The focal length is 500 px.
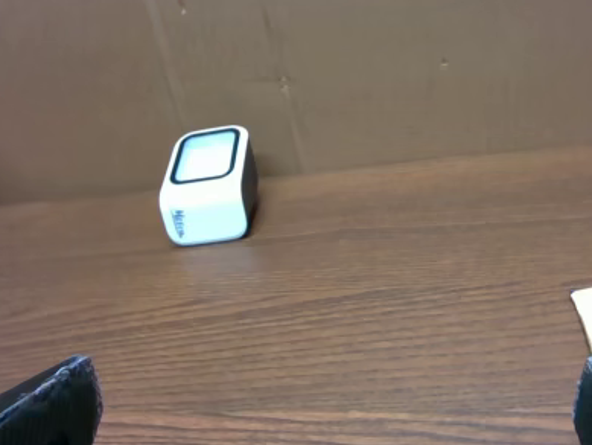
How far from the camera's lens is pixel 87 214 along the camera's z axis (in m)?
0.690

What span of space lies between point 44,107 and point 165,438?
1.813ft

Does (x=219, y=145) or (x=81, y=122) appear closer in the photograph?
(x=219, y=145)

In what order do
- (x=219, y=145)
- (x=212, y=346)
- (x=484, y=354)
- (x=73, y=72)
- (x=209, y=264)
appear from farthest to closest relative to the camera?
(x=73, y=72) → (x=219, y=145) → (x=209, y=264) → (x=212, y=346) → (x=484, y=354)

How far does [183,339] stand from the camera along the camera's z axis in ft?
1.340

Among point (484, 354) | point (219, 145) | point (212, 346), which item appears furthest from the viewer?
point (219, 145)

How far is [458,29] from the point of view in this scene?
52.6 cm

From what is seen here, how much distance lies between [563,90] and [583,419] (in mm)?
541

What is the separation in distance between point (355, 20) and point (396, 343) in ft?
1.222

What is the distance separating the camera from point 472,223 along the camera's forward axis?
0.461 metres

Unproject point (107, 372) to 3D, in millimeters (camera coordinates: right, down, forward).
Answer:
(-144, 115, 395)

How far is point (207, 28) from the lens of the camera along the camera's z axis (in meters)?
0.592

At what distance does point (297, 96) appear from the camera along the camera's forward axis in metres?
0.610

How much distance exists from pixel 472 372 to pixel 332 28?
16.13 inches

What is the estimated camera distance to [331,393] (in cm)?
32.4

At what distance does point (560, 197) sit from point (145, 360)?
15.89 inches

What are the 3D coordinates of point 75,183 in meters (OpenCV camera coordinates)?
(-0.325, -0.058, 0.755)

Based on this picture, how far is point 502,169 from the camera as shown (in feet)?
1.777

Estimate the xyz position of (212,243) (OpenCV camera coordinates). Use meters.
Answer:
(-0.088, 0.021, 0.538)

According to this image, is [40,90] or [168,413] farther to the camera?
[40,90]

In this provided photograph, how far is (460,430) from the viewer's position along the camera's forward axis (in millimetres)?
278

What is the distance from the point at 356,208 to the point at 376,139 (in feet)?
0.400

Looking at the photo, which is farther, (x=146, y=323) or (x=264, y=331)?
(x=146, y=323)
